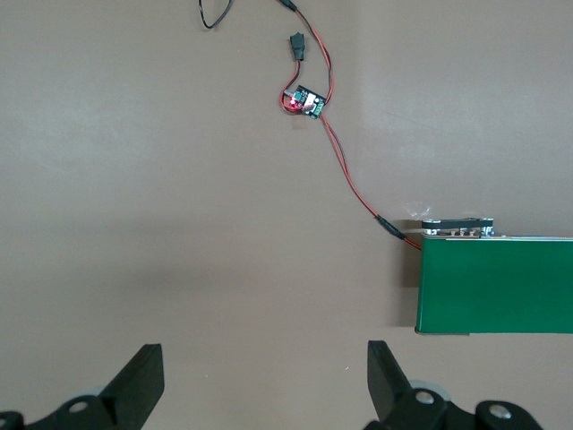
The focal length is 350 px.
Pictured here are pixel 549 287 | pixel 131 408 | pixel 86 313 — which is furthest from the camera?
pixel 86 313

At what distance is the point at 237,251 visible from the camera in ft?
1.915

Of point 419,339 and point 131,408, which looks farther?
point 419,339

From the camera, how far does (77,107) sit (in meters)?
0.546

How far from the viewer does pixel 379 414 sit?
124mm

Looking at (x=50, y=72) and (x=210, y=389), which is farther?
(x=210, y=389)

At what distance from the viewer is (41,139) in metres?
0.552

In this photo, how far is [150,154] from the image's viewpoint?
0.558 metres

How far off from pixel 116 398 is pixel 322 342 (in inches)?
21.00

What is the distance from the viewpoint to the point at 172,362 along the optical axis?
2.004ft

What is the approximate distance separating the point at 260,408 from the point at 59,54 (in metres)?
0.680

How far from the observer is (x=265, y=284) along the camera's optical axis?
59.2 centimetres

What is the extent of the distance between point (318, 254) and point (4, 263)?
1.740ft

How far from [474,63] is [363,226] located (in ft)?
1.018

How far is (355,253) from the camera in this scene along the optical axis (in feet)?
1.923

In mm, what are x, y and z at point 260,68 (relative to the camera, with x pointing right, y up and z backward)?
(-44, 236, -542)

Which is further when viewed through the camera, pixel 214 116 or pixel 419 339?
pixel 419 339

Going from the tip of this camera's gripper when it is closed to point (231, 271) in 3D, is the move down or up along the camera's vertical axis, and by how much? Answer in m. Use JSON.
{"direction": "down", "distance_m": 0.027}

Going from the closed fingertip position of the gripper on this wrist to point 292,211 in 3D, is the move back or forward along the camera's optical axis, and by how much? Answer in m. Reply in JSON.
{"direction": "forward", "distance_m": 0.411}

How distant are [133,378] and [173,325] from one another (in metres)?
0.519

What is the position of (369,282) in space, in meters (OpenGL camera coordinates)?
(0.137, -0.109, -0.594)

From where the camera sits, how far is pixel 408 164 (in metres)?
0.565

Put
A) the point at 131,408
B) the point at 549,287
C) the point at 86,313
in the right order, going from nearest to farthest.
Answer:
the point at 131,408
the point at 549,287
the point at 86,313

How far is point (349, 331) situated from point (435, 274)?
0.181 meters

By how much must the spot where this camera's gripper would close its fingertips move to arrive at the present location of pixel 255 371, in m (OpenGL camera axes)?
(-0.050, -0.209, -0.451)

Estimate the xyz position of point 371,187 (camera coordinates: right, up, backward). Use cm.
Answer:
(13.4, 5.1, -57.0)

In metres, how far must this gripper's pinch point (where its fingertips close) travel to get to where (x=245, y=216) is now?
0.421
